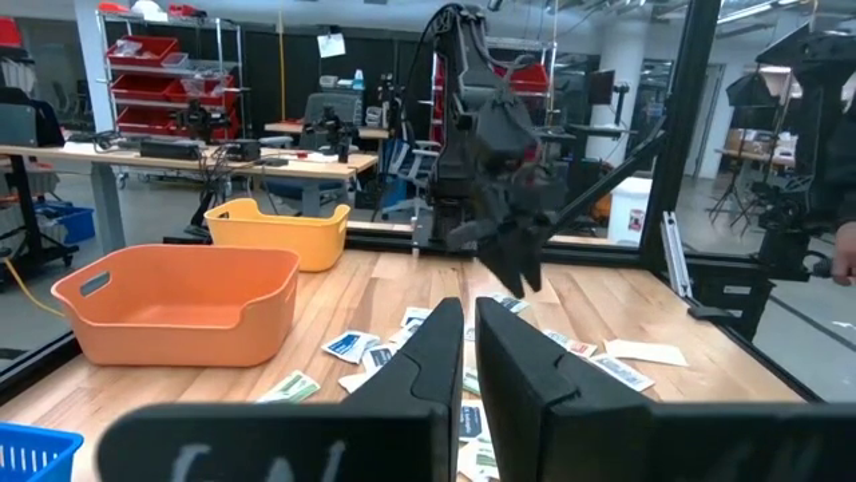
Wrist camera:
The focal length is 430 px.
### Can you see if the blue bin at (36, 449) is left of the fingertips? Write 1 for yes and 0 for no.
1

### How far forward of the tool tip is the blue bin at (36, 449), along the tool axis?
0.100m

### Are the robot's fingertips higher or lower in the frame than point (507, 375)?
higher

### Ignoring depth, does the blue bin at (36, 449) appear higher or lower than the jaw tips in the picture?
lower

